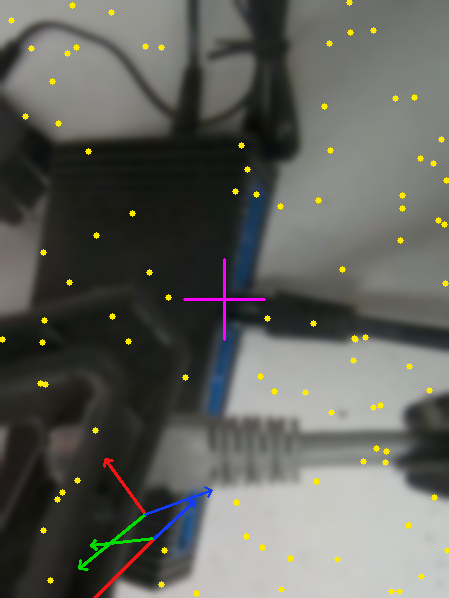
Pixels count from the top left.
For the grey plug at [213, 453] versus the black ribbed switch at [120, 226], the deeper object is the black ribbed switch.
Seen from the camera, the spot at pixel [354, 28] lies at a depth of twenty-one centimetres.
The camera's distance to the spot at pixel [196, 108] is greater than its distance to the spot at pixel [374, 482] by three centimetres.
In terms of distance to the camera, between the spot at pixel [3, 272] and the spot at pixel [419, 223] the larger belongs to the spot at pixel [3, 272].
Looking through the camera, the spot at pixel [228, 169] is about eighteen centimetres away.
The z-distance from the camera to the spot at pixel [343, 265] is nineteen centimetres.
